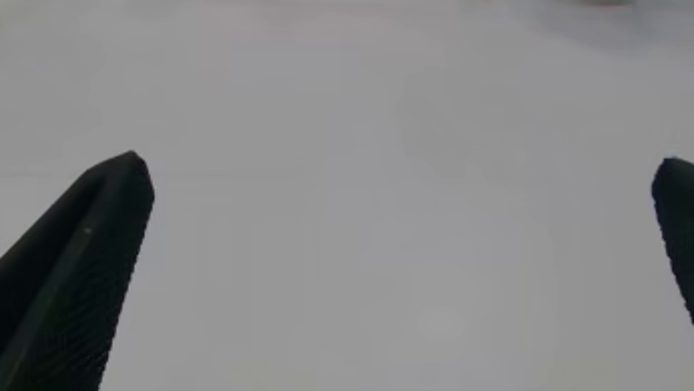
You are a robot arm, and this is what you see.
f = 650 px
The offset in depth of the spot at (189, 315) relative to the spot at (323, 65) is -0.14 m.
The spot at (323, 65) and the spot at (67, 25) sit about 0.18 m from each other.
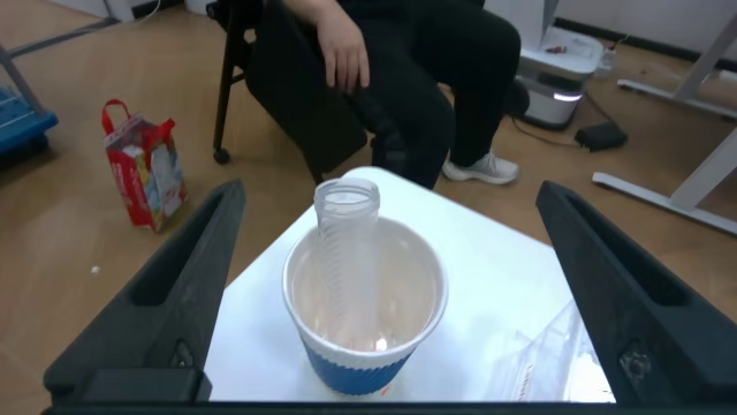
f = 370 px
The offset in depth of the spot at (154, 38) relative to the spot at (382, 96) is 1.35 m.
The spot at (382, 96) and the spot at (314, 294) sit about 0.64 m from each other.
